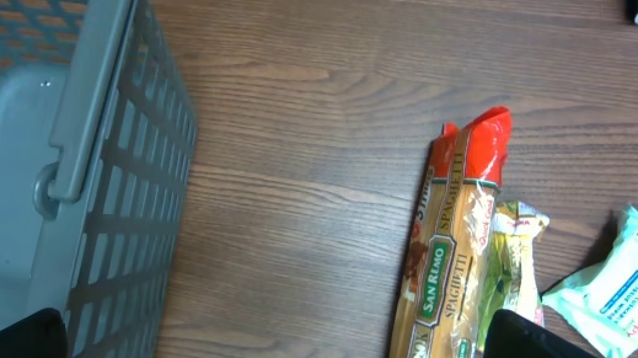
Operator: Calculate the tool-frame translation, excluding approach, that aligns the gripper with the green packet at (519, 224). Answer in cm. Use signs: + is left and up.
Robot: [-21.7, -10.5]
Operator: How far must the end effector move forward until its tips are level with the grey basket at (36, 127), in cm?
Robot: 35.8
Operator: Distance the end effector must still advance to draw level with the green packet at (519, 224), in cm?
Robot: 22.6
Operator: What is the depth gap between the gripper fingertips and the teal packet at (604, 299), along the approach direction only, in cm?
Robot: 20.3
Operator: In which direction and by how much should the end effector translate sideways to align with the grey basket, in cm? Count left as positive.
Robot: 26.1
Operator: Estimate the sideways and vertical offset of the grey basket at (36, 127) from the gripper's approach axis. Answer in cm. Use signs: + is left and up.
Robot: [26.1, -5.9]
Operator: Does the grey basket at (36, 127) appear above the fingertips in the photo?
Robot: yes
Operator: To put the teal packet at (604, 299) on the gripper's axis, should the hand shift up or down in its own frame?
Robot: down
